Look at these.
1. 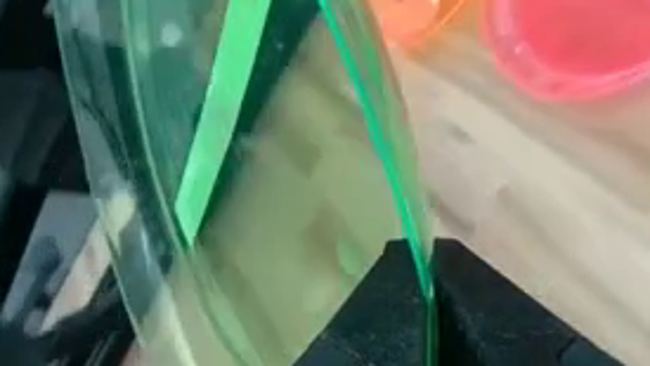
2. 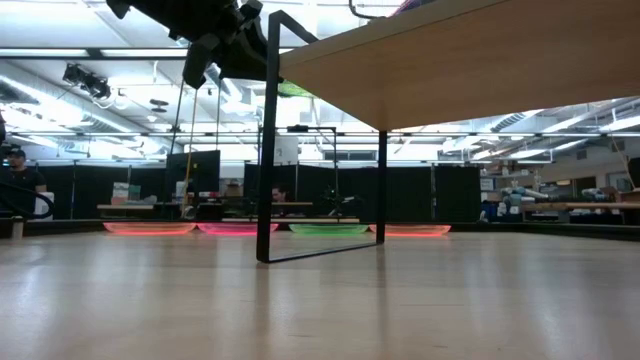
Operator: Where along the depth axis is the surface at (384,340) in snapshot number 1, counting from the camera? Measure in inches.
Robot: around 2.9 inches
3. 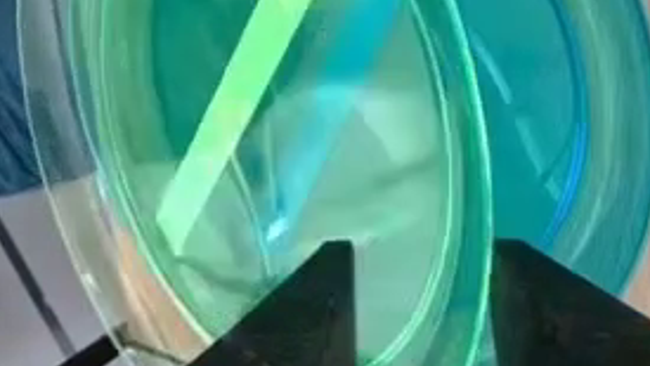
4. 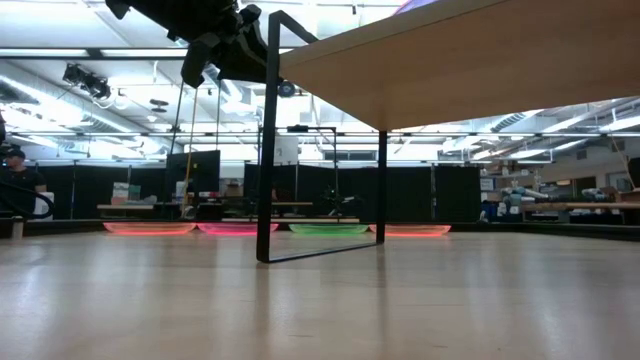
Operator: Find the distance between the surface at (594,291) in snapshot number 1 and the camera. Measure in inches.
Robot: around 13.9 inches
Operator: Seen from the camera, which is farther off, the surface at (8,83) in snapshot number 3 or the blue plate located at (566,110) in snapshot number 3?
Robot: the surface at (8,83) in snapshot number 3
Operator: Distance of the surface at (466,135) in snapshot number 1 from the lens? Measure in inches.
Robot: around 17.4 inches
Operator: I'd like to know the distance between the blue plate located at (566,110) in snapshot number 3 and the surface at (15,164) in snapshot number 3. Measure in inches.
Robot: around 24.6 inches
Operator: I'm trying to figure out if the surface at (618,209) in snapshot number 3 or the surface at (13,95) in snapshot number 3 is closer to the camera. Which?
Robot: the surface at (618,209) in snapshot number 3
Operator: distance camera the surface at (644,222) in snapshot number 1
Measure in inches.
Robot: around 13.5 inches
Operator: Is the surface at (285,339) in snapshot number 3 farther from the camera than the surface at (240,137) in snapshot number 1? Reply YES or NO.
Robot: NO
